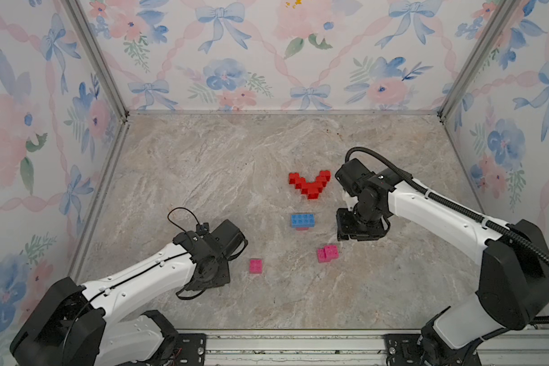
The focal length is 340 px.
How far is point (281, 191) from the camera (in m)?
1.030
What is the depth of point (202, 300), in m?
0.832
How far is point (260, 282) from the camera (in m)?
0.858
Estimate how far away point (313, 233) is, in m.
0.938
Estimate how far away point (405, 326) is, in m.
0.798
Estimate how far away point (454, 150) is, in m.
1.183
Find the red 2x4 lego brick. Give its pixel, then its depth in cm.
(307, 187), 100.9 cm
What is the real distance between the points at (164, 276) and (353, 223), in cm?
42.3
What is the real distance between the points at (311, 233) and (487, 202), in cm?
57.9
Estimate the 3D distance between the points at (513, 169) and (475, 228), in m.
0.588
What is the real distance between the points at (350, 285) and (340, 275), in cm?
3.3
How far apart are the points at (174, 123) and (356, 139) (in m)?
0.643
